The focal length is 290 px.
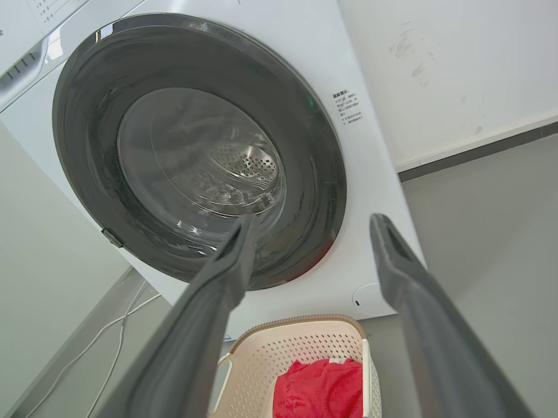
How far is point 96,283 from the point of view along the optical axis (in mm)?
1342

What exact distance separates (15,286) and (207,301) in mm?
1422

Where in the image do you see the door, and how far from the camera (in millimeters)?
(194, 151), 537 millimeters

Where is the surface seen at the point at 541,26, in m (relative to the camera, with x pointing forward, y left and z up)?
(0.713, -0.750, 0.527)

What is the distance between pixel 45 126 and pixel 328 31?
49.8 centimetres

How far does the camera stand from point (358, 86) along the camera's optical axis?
1.216ft

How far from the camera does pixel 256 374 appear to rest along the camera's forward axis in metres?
0.633

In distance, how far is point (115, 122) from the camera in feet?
1.583

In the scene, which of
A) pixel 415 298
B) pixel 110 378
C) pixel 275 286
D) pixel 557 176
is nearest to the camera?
pixel 415 298

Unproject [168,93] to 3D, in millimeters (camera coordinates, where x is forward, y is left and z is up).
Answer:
(451, 168, 176)

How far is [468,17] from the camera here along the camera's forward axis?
2.444ft

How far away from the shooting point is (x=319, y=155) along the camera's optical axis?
1.300 ft

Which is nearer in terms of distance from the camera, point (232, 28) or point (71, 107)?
point (232, 28)

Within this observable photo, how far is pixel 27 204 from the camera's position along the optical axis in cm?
118.5

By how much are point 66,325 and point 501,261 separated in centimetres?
154.4

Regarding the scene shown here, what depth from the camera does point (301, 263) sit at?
51.7cm

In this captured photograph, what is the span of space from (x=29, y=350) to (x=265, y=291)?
1051 mm

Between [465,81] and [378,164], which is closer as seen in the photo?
[378,164]
